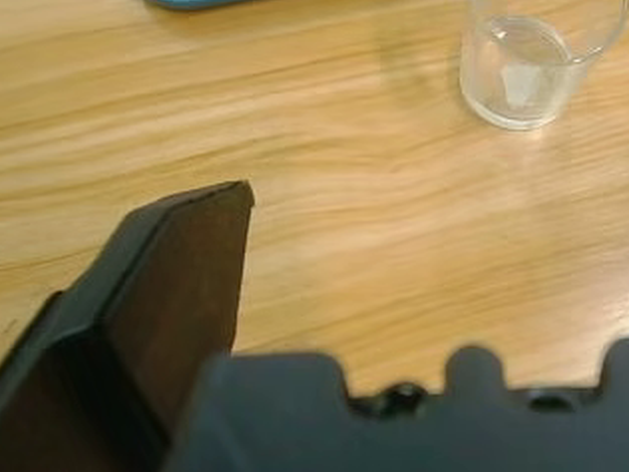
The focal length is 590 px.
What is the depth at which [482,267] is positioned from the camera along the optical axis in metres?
0.298

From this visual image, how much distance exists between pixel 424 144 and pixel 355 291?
0.288 feet

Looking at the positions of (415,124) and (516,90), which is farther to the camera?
(415,124)

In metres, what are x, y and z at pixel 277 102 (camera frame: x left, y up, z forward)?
(0.019, 0.072, 0.332)

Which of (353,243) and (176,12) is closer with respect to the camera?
(353,243)

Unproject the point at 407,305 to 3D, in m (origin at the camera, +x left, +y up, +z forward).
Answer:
(-0.046, -0.036, 0.300)

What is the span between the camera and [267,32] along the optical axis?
0.341 meters

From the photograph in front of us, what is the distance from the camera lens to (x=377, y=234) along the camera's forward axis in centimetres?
31.0

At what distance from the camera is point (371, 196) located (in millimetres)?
314

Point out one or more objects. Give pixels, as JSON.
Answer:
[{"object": "glass", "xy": [542, 18]}]

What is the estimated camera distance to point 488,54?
0.259 meters

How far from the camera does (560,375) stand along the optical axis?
11.08 inches

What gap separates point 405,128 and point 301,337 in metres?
0.123

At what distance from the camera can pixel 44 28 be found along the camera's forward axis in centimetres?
35.8

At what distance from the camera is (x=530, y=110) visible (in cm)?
28.8

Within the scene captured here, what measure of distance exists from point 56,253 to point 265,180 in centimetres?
10.7

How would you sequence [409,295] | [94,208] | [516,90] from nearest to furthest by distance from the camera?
[516,90] < [409,295] < [94,208]

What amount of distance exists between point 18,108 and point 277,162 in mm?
136
